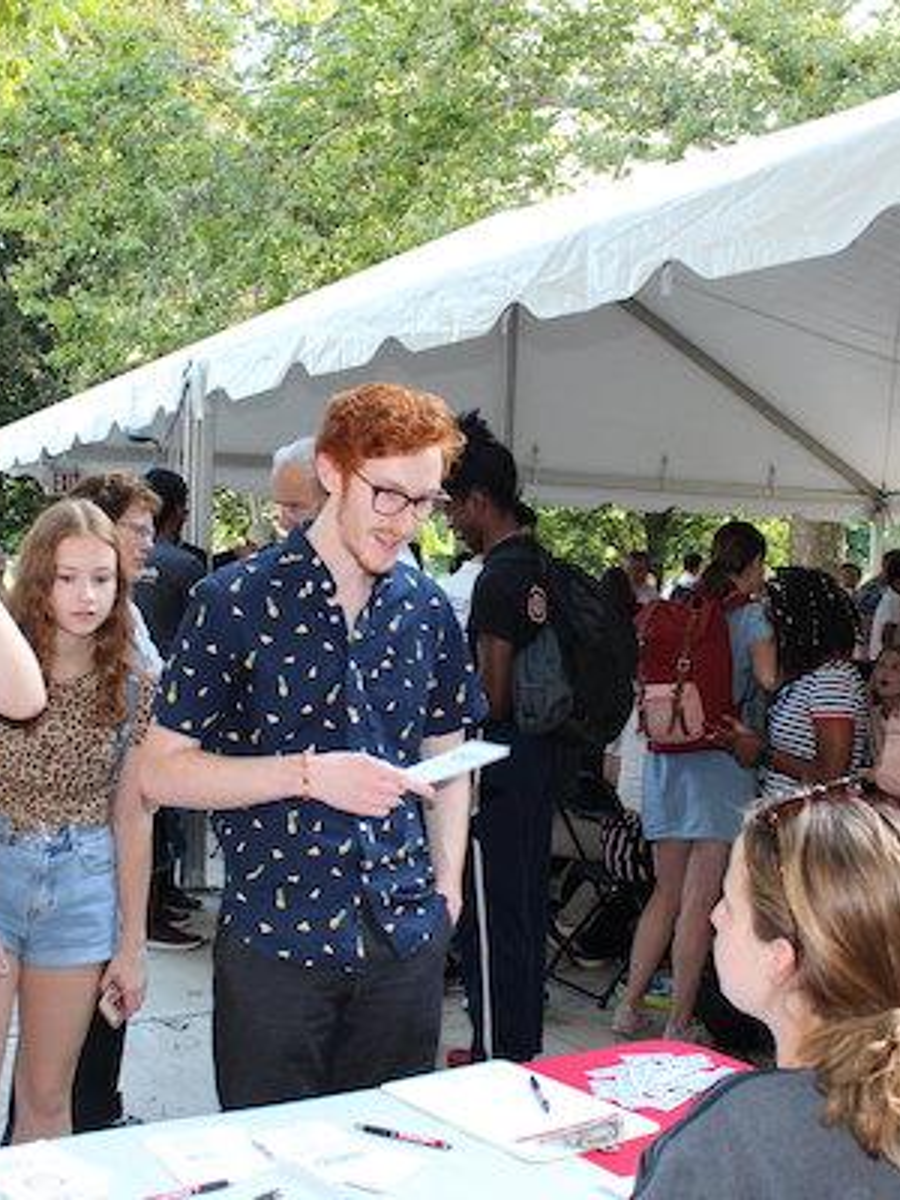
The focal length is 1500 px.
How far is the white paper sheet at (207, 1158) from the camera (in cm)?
195.4
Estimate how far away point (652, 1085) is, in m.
2.356
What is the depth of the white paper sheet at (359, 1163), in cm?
196.7
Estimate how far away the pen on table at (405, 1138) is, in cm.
204.9
